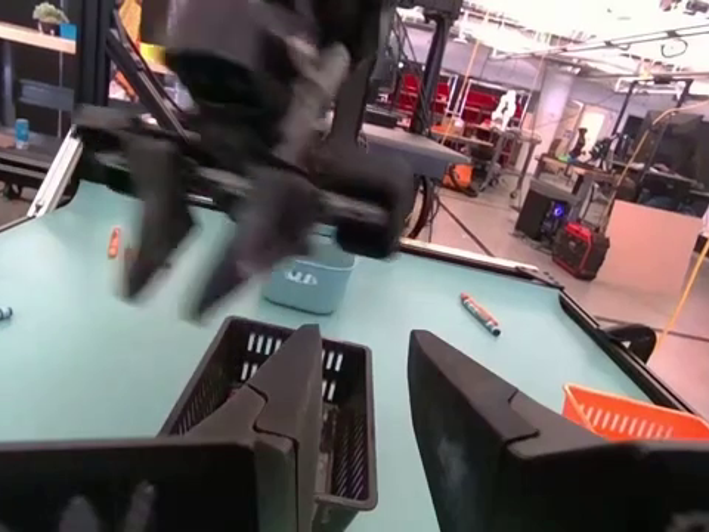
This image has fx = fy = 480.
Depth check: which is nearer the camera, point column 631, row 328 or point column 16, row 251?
point column 16, row 251
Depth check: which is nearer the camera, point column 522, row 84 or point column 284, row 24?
point column 284, row 24
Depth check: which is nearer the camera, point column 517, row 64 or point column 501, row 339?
point column 501, row 339
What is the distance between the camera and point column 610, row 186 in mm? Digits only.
3962
